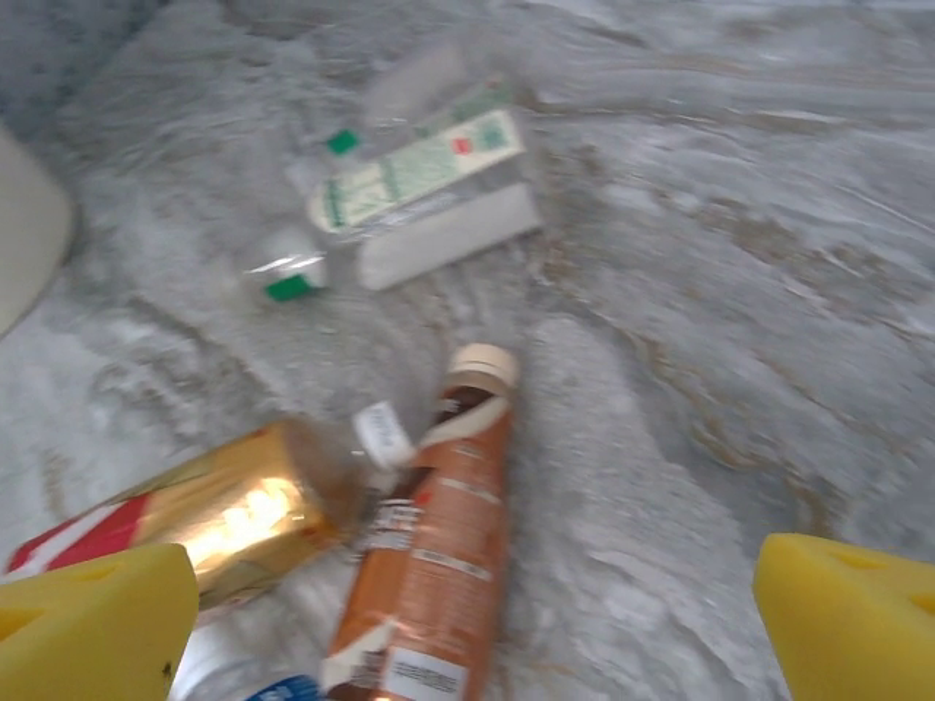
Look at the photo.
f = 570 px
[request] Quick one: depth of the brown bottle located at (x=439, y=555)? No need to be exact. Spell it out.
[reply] twenty-one centimetres
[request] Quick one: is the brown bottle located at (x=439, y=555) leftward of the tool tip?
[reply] yep
